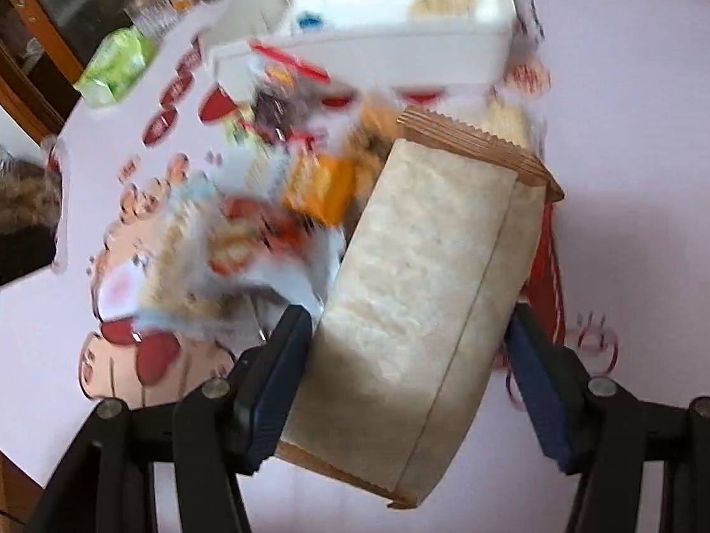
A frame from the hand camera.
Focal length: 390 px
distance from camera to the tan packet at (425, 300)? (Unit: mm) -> 108
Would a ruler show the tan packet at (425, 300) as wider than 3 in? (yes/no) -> No
